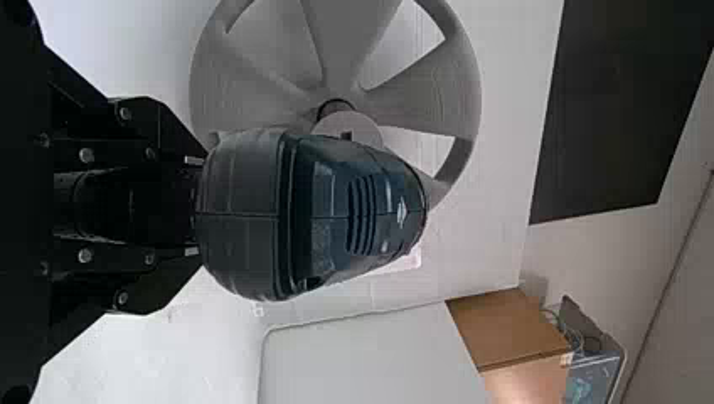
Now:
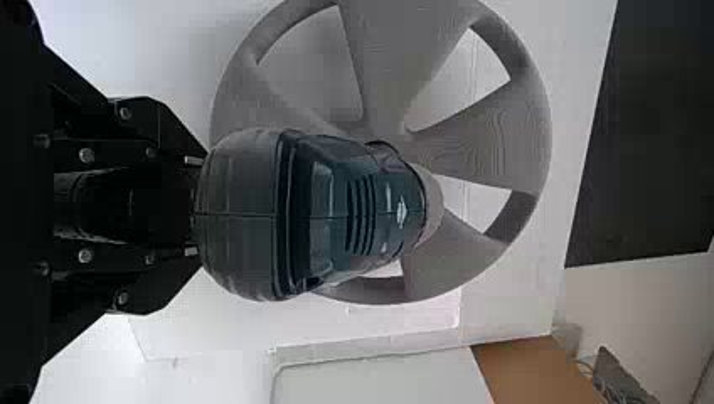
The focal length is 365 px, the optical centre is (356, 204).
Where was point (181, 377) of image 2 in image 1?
[175, 331]
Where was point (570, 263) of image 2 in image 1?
[533, 220]
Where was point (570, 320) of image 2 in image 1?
[536, 273]
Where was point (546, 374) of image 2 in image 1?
[513, 321]
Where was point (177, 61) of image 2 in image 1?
[152, 33]
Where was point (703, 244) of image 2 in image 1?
[649, 197]
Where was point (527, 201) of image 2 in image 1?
[467, 145]
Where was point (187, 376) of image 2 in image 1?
[181, 331]
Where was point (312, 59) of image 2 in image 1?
[275, 28]
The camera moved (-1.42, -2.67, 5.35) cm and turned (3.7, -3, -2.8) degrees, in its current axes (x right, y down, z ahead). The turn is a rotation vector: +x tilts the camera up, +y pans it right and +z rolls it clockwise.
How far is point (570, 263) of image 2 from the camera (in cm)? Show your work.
Match in image 1: (533, 220)
Lens distortion: small
Corrected for the turn = (533, 220) rotated by (-3.7, 3, 2.8) degrees = (557, 254)
Shift in x = 557 - 570 = -13 px
Pixels from centre = 557 - 356 = 201 px
Depth = (focal length * move right - pixels from centre * move ahead) / shift = (365 * (-1.42) - 201 * 5.35) / (-13) = (-518.3 - 1075.35) / (-13) = -1593.65 / (-13) = 122.6 cm
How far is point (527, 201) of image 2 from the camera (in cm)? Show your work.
Match in image 1: (467, 145)
Lens distortion: small
Corrected for the turn = (467, 145) rotated by (-3.7, 3, 2.8) degrees = (489, 174)
Shift in x = 489 - 527 = -38 px
Pixels from centre = 489 - 356 = 133 px
Depth = (focal length * move right - pixels from centre * move ahead) / shift = (365 * (-1.42) - 133 * 5.35) / (-38) = (-518.3 - 711.55) / (-38) = -1229.85 / (-38) = 32.4 cm
